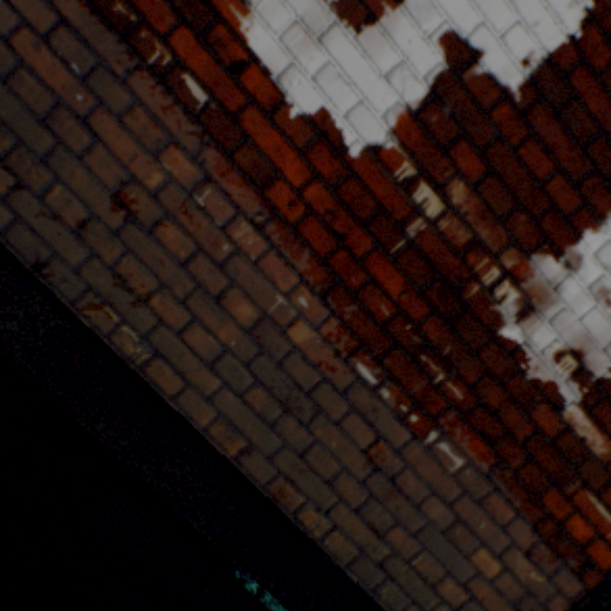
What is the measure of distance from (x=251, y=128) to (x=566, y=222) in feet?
3.75

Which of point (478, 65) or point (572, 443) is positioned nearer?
point (478, 65)

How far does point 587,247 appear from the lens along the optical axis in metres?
2.37

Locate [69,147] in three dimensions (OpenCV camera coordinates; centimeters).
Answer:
(-76, -50, 224)

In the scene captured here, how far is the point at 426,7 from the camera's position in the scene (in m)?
2.21

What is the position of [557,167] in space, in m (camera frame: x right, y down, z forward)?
(0.88, -0.47, 2.32)

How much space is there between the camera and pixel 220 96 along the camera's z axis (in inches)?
87.8

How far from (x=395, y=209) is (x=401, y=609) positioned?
5.20 feet

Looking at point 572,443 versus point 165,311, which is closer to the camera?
point 165,311

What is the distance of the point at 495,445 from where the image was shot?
2.49m

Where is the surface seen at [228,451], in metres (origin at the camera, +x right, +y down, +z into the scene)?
(-0.28, 0.54, 2.44)

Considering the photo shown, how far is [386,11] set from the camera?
7.25 feet

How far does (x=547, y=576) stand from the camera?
8.55ft

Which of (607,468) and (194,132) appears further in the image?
(607,468)

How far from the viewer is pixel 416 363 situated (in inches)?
95.3

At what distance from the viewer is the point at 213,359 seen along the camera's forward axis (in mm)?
2381

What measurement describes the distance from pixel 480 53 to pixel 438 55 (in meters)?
0.14

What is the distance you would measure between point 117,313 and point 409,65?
129 cm

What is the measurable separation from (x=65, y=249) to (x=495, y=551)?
1.97m

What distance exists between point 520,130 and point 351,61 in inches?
24.3

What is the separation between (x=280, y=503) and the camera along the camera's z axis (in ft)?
8.17
